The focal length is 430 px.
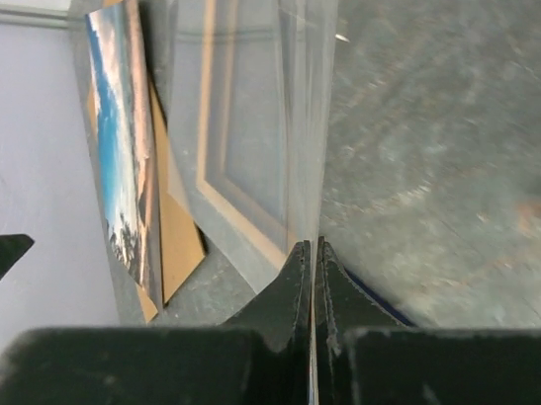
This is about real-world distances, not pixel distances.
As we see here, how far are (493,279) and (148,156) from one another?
45.1cm

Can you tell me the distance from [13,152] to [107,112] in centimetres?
30.9

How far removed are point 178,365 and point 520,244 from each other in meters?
0.17

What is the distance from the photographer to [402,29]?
0.20 metres

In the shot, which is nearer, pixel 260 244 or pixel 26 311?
pixel 260 244

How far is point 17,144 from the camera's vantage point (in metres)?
0.88

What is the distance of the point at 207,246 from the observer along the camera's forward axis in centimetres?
44.0

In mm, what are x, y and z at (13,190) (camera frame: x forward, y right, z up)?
(874, -489, 24)

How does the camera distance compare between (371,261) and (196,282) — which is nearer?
(371,261)

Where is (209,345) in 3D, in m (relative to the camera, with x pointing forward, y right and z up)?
(0.034, -0.005, -0.011)

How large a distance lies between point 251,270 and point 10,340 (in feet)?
2.34

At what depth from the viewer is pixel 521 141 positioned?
157mm

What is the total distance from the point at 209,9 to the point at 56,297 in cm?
74.1

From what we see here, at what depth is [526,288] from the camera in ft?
0.54

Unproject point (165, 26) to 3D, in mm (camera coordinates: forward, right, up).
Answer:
(451, -106, 181)

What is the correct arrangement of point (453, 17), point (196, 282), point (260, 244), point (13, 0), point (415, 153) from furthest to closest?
1. point (13, 0)
2. point (196, 282)
3. point (260, 244)
4. point (415, 153)
5. point (453, 17)

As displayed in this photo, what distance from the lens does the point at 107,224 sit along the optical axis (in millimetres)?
801

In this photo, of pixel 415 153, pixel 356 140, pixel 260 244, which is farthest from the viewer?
pixel 260 244

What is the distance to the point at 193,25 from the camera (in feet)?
1.29

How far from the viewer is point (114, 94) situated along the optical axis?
637 mm

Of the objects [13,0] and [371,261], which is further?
[13,0]

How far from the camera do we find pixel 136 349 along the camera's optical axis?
0.04 m

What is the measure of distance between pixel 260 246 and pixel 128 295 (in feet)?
1.67
